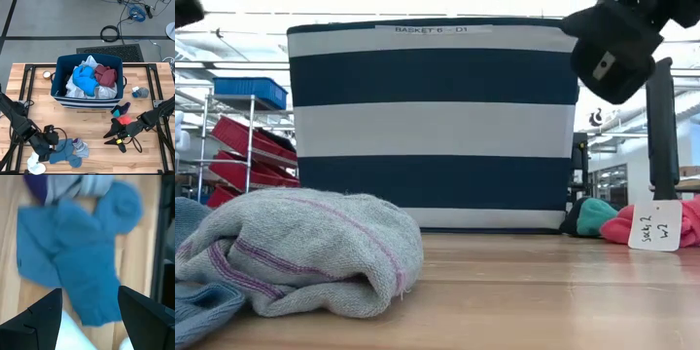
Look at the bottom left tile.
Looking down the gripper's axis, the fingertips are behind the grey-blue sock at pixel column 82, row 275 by 76 millimeters.
